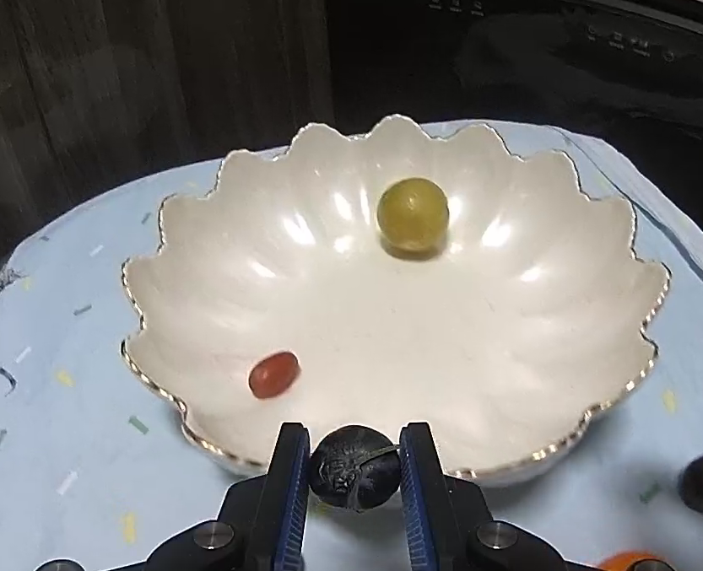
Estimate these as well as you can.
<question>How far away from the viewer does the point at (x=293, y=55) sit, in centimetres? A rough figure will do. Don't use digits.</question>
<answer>sixty-nine centimetres</answer>
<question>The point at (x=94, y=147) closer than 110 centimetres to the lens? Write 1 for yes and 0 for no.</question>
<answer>1</answer>
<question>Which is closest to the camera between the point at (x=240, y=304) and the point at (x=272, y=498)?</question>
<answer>the point at (x=272, y=498)</answer>
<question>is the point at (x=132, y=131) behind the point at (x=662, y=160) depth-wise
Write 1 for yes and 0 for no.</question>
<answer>1</answer>
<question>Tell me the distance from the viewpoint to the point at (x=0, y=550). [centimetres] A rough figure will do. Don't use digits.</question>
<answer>twenty centimetres</answer>
